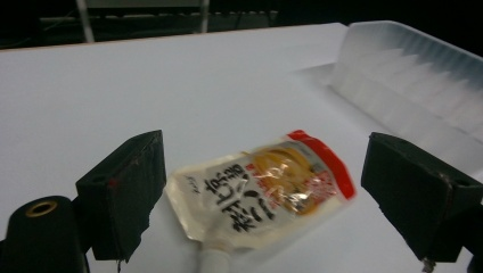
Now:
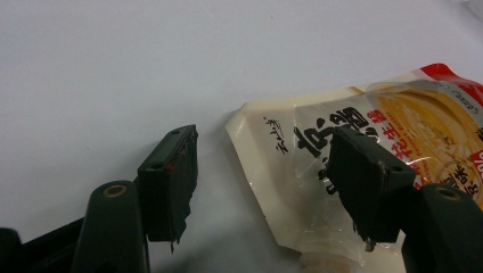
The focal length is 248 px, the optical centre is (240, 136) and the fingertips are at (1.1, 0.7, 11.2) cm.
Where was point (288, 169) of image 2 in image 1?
[199, 202]
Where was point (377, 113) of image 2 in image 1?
[251, 165]
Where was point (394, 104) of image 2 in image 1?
[261, 158]
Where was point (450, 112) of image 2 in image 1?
[293, 158]
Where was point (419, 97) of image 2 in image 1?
[278, 152]
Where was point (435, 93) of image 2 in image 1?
[288, 149]
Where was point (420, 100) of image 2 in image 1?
[278, 154]
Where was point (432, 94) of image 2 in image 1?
[285, 150]
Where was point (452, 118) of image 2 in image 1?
[295, 162]
